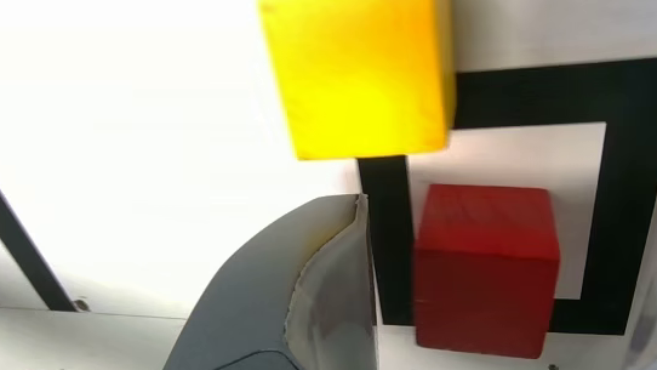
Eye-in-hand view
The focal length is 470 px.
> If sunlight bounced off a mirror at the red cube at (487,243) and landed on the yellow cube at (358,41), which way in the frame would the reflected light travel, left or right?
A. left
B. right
A.
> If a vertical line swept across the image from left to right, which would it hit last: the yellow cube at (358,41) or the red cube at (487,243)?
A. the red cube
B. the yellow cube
A.
